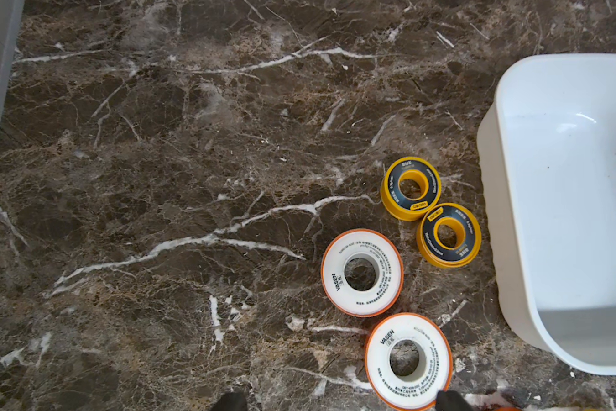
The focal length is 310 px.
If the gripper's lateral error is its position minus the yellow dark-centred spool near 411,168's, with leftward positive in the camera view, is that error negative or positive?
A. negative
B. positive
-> B
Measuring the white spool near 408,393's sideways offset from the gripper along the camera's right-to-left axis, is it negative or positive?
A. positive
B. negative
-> B
